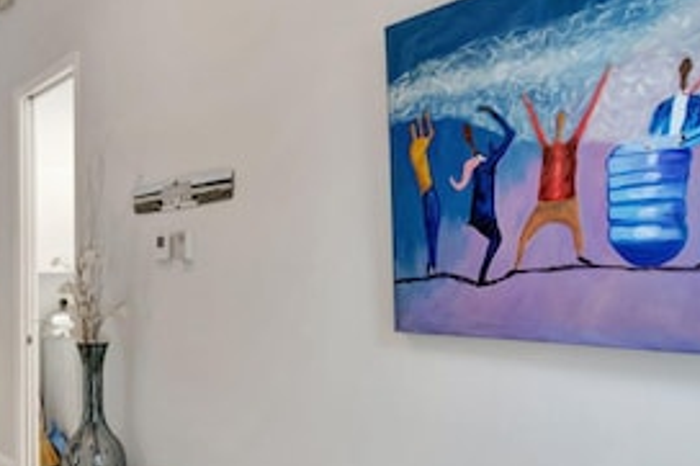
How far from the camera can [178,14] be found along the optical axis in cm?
285

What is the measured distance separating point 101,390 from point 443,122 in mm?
2079

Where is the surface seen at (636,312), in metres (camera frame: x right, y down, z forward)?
(0.55, 0.17, 1.61)

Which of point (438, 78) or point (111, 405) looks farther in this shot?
point (111, 405)

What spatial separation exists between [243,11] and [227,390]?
1369 mm

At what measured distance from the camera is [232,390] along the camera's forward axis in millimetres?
2531

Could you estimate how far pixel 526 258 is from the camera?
5.82 feet

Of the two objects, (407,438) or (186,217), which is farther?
(186,217)

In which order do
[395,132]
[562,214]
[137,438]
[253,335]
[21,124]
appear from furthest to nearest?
[21,124], [137,438], [253,335], [395,132], [562,214]

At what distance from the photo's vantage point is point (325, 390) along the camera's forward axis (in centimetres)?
222

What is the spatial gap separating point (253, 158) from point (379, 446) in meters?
1.06

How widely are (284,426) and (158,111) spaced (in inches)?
56.7

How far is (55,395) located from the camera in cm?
419

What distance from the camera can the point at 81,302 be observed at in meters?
3.13

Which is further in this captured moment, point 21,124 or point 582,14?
point 21,124

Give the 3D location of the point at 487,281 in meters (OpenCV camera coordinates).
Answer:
(0.31, 0.13, 1.84)

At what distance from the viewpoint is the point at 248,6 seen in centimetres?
255

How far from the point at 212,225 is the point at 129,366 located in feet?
2.97

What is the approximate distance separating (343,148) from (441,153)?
37 cm

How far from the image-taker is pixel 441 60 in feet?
6.41

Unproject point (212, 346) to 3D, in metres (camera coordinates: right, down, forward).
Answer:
(-0.53, 0.43, 2.63)

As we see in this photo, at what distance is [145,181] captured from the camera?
301 cm

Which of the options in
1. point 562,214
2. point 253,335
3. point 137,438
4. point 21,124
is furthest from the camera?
point 21,124
